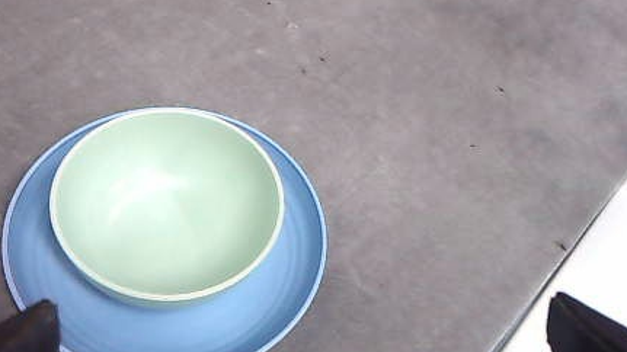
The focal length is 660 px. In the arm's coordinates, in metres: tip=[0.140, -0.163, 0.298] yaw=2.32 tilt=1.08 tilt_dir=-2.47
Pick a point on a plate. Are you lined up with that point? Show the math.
Plate: at (274, 309)
Where the gripper would land, going straight down: below the image
Offset right in the image ~ 0.018 m
Offset up in the image ~ 0.144 m
Image right, in the arm's axes = (cos(yaw), sin(yaw)) = (cos(2.32), sin(2.32)) = (-0.681, 0.732)
Image up, in the arm's axes = (-sin(yaw), cos(yaw)) = (-0.732, -0.681)
Move = offset right * image right + offset up * image up = 0.018 * (-0.681, 0.732) + 0.144 * (-0.732, -0.681) = (-0.118, -0.085) m
Target = tip + move = (0.140, -0.163) + (-0.118, -0.085) = (0.022, -0.248) m
Length of the move = sqrt((-0.118)**2 + (-0.085)**2) = 0.145 m
Lined up (within 0.02 m)? 0.145 >= 0.02, so no
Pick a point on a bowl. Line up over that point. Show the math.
Bowl: at (166, 201)
Where the gripper would land, going straight down: below the image
Offset right in the image ~ -0.060 m
Offset up in the image ~ 0.219 m
Image right, in the arm's axes = (cos(yaw), sin(yaw)) = (cos(2.32), sin(2.32)) = (-0.681, 0.732)
Image up, in the arm's axes = (-sin(yaw), cos(yaw)) = (-0.732, -0.681)
Move = offset right * image right + offset up * image up = -0.060 * (-0.681, 0.732) + 0.219 * (-0.732, -0.681) = (-0.119, -0.193) m
Target = tip + move = (0.140, -0.163) + (-0.119, -0.193) = (0.021, -0.356) m
Length of the move = sqrt((-0.119)**2 + (-0.193)**2) = 0.227 m
Lined up before moving (within 0.02 m)? 0.227 >= 0.02, so no
